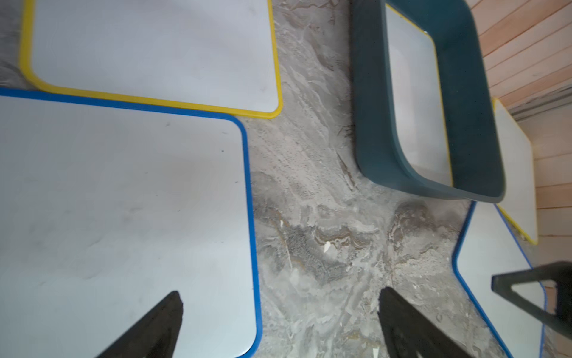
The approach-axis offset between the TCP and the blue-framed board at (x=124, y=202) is 72 mm.
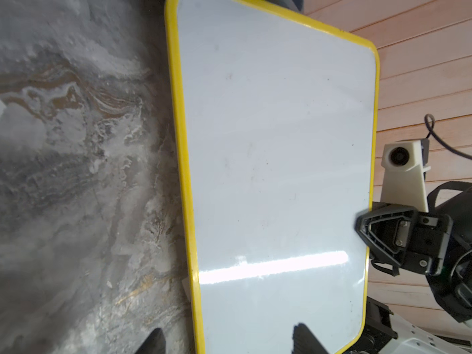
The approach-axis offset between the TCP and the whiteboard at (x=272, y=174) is 83 mm.
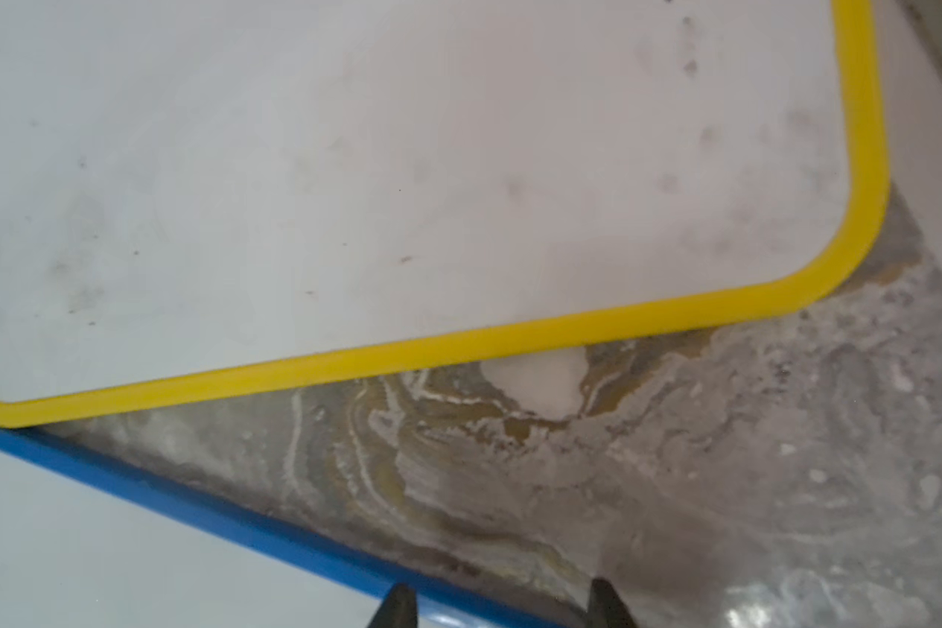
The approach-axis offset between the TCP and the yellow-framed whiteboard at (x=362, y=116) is 46 mm.
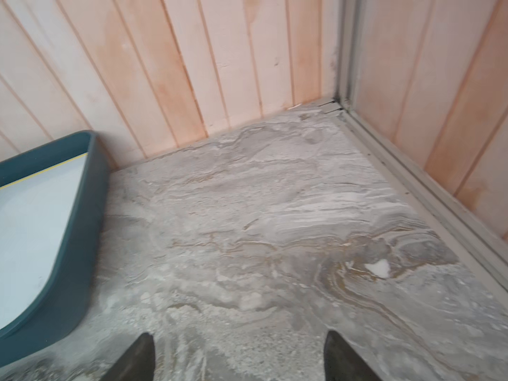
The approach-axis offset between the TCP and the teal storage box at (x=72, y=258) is 154 mm.
